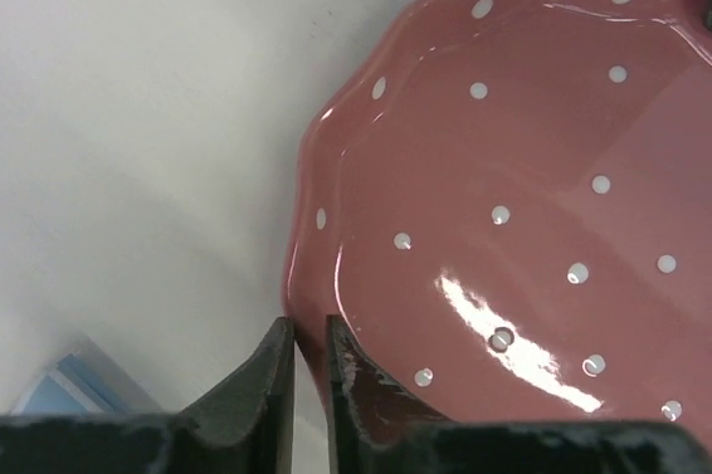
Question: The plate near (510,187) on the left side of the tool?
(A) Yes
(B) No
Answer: B

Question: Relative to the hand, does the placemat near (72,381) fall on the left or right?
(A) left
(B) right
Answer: A

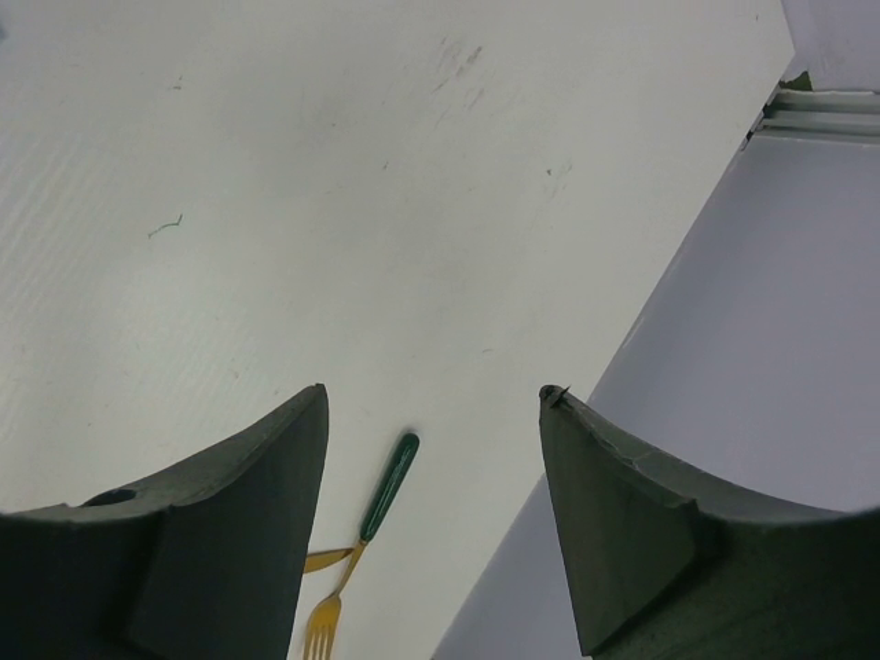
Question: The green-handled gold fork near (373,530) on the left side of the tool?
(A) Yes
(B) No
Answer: A

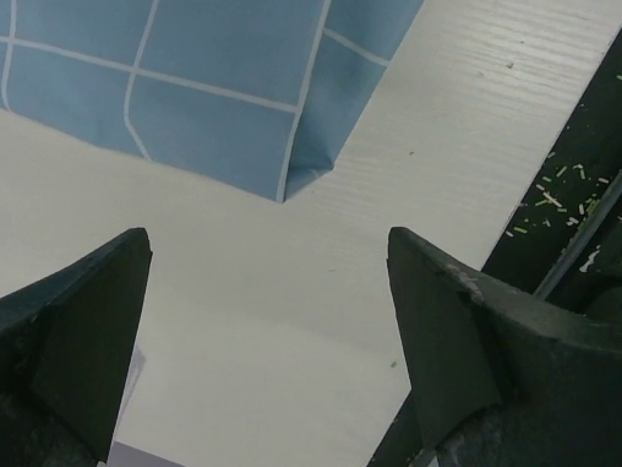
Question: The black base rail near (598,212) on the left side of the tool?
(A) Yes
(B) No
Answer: B

